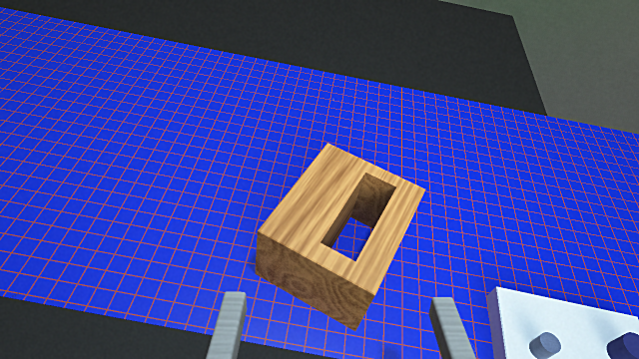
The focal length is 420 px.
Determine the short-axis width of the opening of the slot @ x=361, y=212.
0.017 m
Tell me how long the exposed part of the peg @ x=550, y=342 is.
0.010 m
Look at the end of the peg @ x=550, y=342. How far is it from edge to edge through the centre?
0.009 m
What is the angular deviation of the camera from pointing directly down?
42°
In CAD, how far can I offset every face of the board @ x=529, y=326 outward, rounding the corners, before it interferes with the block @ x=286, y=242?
0.052 m
